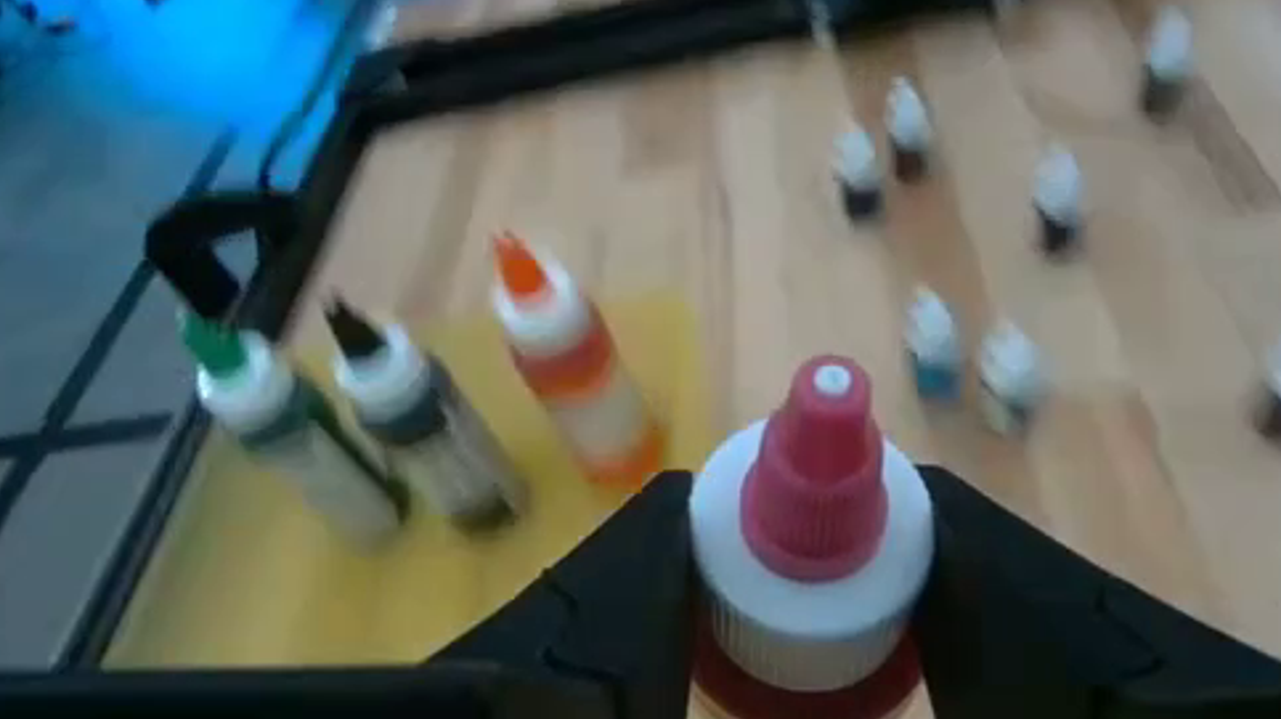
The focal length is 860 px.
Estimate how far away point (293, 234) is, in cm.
49.1
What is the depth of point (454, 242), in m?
0.48
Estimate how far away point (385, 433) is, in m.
0.29
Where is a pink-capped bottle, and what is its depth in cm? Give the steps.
Pixel: (812, 505)
Endpoints: (710, 594), (919, 591)
Size in pixels = √((919 - 710)² + (594 - 591)²) = 209 px
Actual size ≈ 2.1 cm
Depth = focal length · actual size / size in pixels = 860 · 2.1 / 209 = 8.6 cm
